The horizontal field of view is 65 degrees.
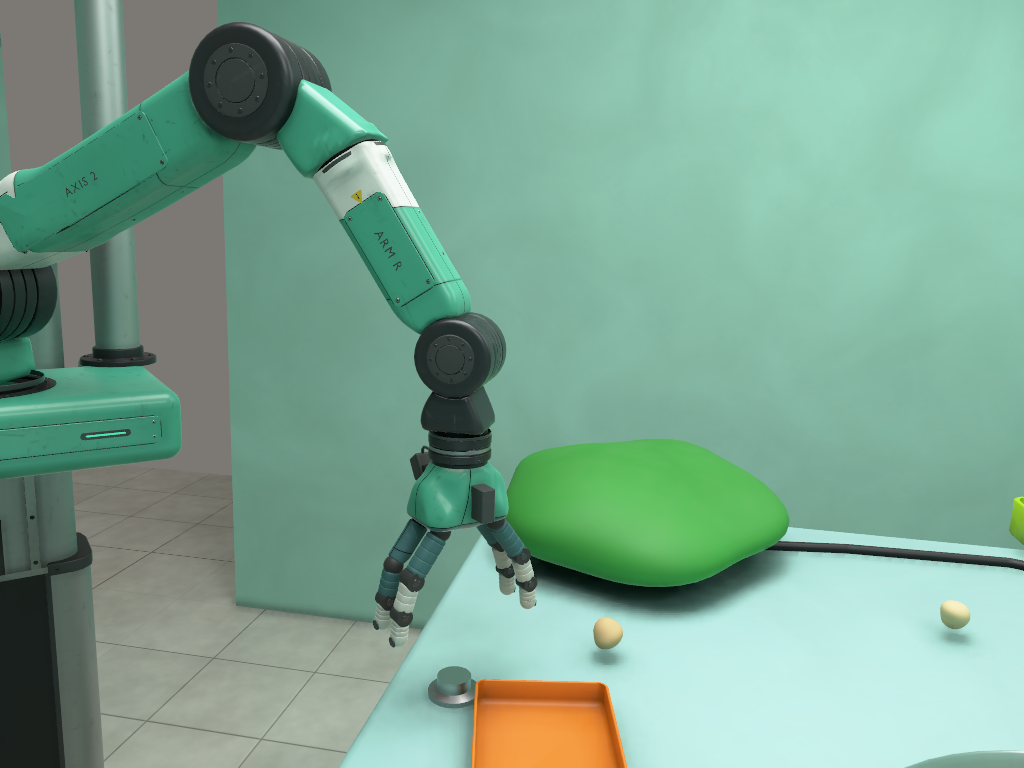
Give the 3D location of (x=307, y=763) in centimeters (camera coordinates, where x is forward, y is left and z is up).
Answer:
(181.8, 46.1, -85.6)

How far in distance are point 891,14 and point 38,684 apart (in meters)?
2.156

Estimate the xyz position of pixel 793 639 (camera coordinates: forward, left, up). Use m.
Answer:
(0.945, -0.330, -0.300)

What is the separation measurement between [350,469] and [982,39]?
196.7cm

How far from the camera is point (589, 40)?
204.8cm

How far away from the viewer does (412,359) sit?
2290 mm

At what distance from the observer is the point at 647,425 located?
86.58 inches

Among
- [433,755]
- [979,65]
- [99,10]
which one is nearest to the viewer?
[433,755]

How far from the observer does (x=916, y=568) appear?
1165mm

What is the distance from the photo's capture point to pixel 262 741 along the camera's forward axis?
1889 millimetres

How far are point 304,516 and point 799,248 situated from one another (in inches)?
62.99

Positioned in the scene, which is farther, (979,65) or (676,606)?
(979,65)

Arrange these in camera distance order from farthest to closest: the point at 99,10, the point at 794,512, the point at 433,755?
the point at 794,512 → the point at 99,10 → the point at 433,755

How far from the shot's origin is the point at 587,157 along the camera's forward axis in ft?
6.893

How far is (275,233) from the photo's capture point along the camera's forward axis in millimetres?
2298

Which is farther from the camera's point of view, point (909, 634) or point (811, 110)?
point (811, 110)

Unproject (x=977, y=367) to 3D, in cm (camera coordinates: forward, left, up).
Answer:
(201.8, -116.5, 4.1)

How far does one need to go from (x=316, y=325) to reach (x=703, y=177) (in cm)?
114.4

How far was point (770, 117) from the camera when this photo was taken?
2.002 metres

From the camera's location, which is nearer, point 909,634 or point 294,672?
point 909,634

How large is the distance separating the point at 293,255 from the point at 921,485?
1.812 m

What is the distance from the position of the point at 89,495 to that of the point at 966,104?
11.476ft

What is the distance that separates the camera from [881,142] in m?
1.966
